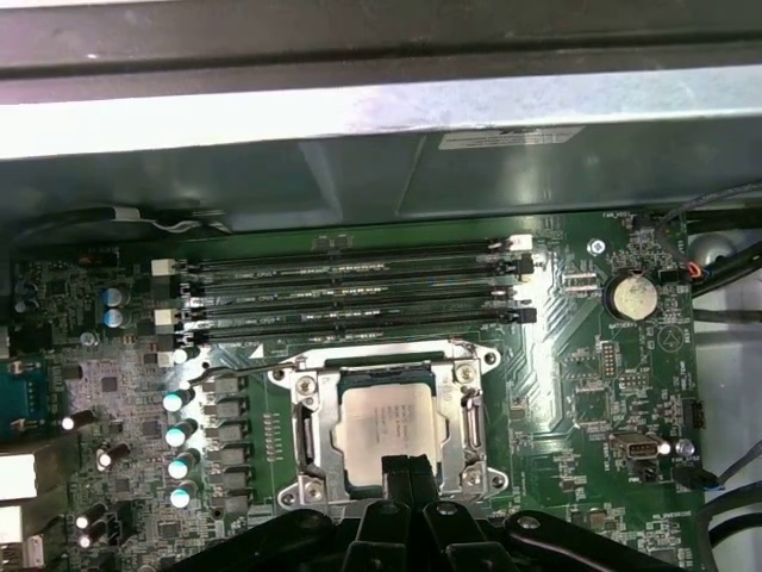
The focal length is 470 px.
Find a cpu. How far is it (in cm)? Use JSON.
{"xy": [388, 411], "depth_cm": 20.2}
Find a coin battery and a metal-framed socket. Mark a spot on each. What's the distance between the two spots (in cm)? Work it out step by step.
Coin battery: pixel (628, 296), depth ≈ 20.8 cm
Metal-framed socket: pixel (312, 411), depth ≈ 20.7 cm
Difference across the image ≈ 14.8 cm
Depth difference = 20.8 − 20.7 = 0.1 cm
Straight-line distance = √(difference across the image² + depth difference²) = √(14.8² + 0.1²) = 14.8 cm
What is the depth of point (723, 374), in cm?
23.0
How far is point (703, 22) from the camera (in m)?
0.06
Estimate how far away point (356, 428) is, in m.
0.20
